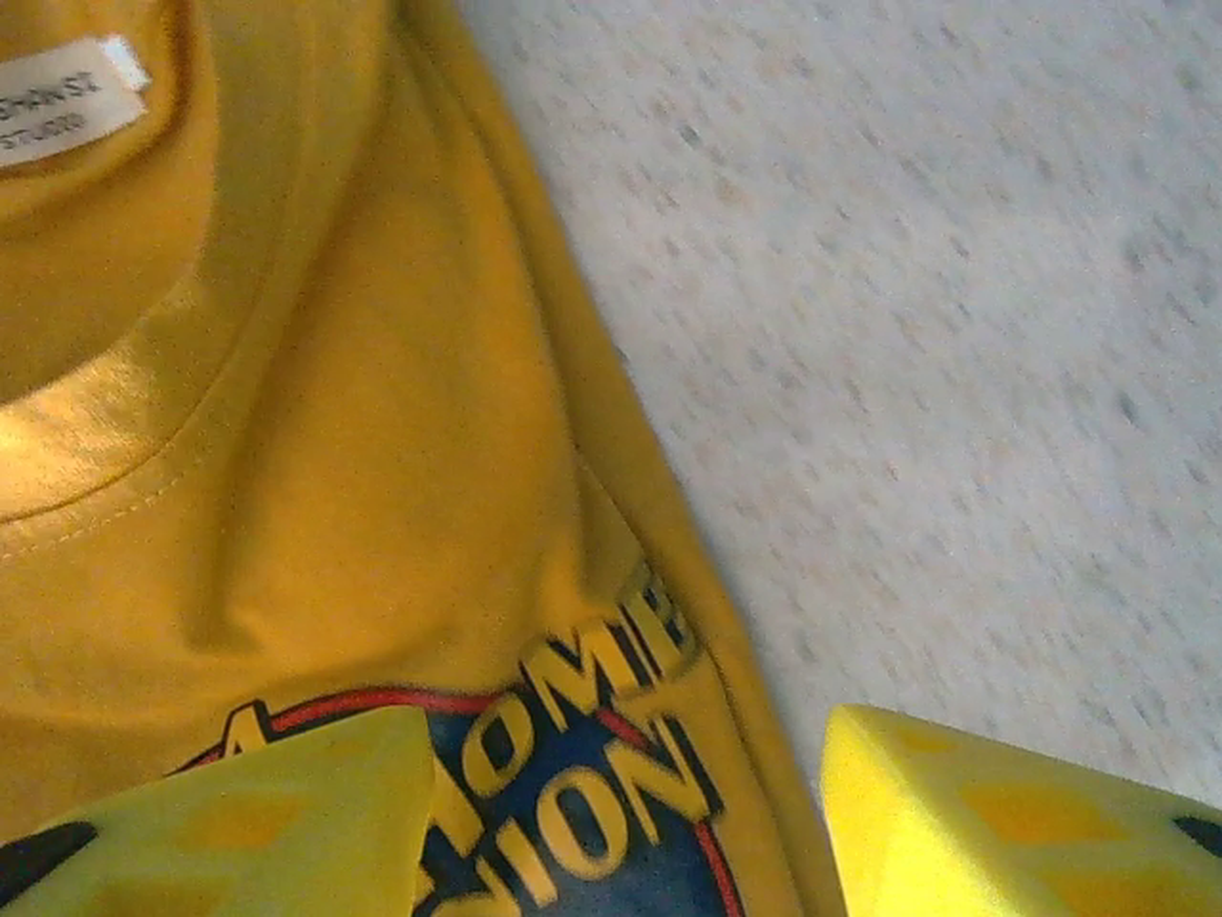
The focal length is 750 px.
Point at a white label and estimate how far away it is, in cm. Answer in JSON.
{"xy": [65, 96], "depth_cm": 15.3}
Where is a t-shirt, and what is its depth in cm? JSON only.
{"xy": [333, 467], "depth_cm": 15.1}
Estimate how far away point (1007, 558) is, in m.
0.164
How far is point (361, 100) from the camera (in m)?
0.156
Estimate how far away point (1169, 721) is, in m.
0.162
